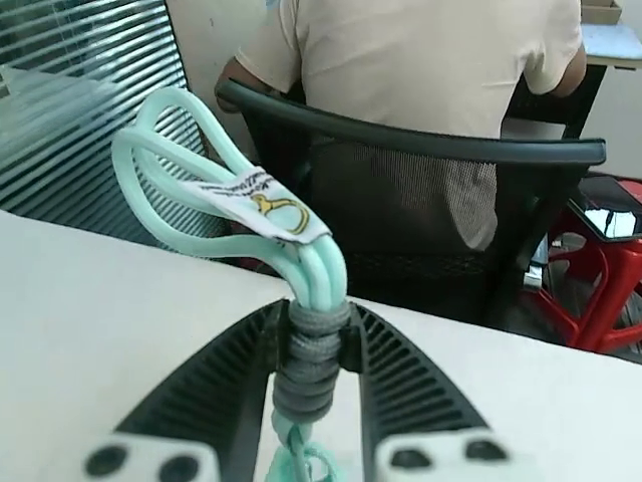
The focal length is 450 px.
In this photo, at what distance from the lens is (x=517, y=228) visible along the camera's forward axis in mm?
671

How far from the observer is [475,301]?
2.669 feet

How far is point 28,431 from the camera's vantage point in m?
0.43

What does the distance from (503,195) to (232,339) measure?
1.910 feet

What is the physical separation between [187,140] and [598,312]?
1.20m

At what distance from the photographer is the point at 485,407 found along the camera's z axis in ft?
1.50

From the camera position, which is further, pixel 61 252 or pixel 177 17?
pixel 177 17

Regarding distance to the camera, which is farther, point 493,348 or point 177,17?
point 177,17

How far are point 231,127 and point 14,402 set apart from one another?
3.082ft

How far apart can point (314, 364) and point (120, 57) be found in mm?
1029

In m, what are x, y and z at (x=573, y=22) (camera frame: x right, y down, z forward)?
(0.386, -0.349, 0.722)

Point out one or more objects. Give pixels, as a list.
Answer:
- black mesh chair [420, 201]

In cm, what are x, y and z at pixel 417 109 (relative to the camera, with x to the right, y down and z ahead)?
(13.4, -20.4, 70.2)

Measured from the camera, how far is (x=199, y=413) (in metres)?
0.09

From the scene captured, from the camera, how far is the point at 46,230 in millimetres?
669

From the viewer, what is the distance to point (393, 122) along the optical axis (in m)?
0.72

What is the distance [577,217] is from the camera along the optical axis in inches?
50.74

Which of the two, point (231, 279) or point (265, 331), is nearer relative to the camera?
point (265, 331)
